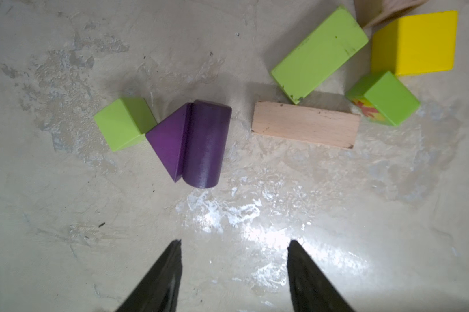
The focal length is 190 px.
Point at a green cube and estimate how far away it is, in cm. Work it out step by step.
Pixel: (337, 39)
Opposite edges: (304, 39), (334, 71)
Apparent size = √((334 − 304)² + (71 − 39)²) = 44 px
Real size ≈ 2.9 cm
Depth = focal length × real size / apparent size = 190 × 2.9 / 44 = 12.5 cm
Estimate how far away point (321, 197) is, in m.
0.163
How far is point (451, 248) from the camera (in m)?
0.155
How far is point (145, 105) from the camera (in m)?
0.168
